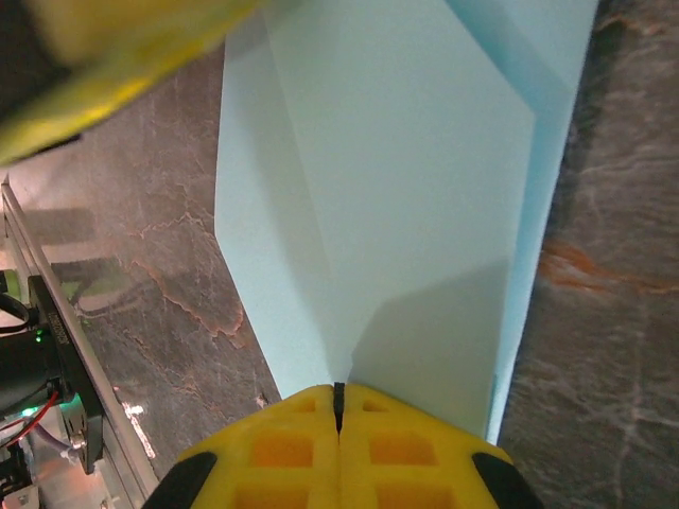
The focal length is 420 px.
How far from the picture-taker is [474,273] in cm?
7.0

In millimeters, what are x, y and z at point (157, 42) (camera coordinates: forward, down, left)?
(56, -28, 25)

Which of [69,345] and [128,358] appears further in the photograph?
[69,345]

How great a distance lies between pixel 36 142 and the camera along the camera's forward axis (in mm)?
64

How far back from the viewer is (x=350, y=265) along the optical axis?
0.091m

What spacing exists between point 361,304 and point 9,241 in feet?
2.002

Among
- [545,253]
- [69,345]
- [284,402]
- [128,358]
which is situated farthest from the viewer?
[69,345]

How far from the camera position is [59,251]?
320 mm

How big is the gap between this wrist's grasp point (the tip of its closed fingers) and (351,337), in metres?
0.016

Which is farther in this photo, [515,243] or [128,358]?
[128,358]

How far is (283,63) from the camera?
0.096m

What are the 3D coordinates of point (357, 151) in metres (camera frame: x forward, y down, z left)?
(0.085, -0.020, -0.003)

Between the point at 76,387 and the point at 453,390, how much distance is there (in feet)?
1.056

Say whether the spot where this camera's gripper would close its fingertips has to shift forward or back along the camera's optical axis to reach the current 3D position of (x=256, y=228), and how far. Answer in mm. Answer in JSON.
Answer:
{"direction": "forward", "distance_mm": 22}

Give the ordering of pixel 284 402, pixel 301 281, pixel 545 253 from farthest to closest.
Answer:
pixel 301 281 > pixel 284 402 > pixel 545 253

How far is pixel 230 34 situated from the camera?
108 mm

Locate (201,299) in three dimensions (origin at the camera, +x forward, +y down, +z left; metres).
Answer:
(0.147, 0.017, 0.051)

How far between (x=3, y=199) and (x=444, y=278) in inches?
25.06

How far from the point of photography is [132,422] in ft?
0.774

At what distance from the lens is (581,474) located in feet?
0.200

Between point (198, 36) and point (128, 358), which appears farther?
point (128, 358)

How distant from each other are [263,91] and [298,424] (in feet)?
0.256

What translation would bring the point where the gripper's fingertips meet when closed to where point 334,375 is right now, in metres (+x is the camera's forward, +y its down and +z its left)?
(0.007, -0.005, 0.003)

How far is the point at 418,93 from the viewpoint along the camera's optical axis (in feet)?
0.237

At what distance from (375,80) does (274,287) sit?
60 mm

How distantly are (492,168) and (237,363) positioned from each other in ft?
0.336

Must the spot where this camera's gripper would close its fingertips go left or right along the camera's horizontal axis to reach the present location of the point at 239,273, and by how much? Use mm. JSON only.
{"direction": "left", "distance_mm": 32}
